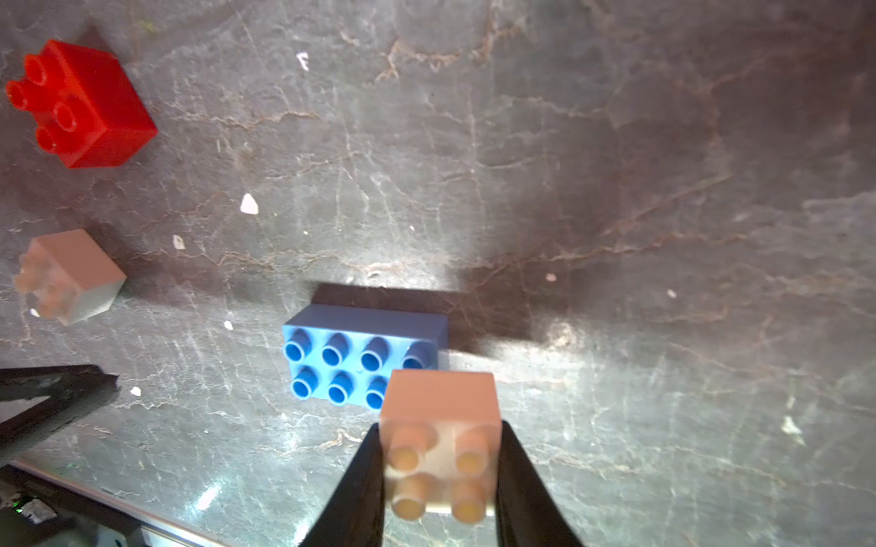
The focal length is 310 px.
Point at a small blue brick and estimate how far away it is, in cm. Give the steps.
Location: (345, 346)
Edge pixels: (283, 351), (439, 365)
Apparent span = √((439 - 283)² + (365 - 351)²) = 157 px
True span ≈ 6.1 cm
Distance from the camera = focal length · true span / apparent span = 310 · 6.1 / 157 = 12.0 cm
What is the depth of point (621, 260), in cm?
10.4
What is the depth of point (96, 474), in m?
0.240
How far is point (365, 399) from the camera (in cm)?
11.7
